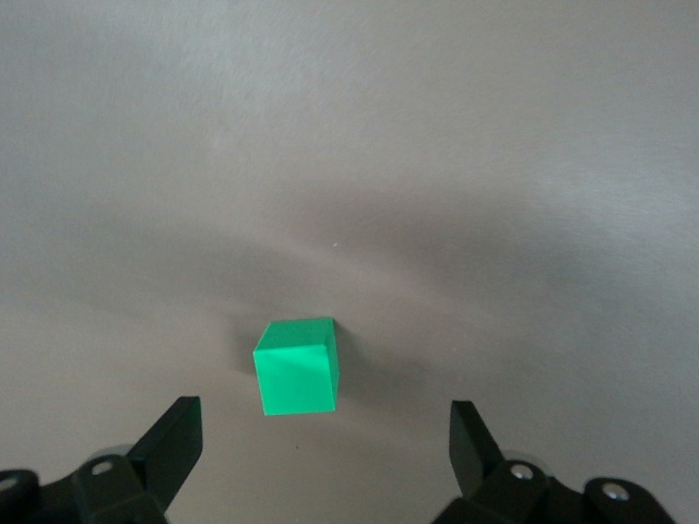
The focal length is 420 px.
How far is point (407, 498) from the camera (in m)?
0.24
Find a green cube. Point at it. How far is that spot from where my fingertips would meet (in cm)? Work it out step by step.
Where the fingertips would meet: pixel (326, 426), depth ≈ 16.4 cm
Green cube: pixel (295, 355), depth ≈ 18.2 cm
Ahead = object depth − fingertip depth = 18.2 − 16.4 = 1.8 cm
Right of the fingertips ≈ -1.4 cm
Down from the fingertips ≈ -2.4 cm
Total distance = √(ahead² + right² + down²) = √(1.8² + (-1.4)² + (-2.4)²) = 3.3 cm
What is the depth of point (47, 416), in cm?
24.4
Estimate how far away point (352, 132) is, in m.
0.20
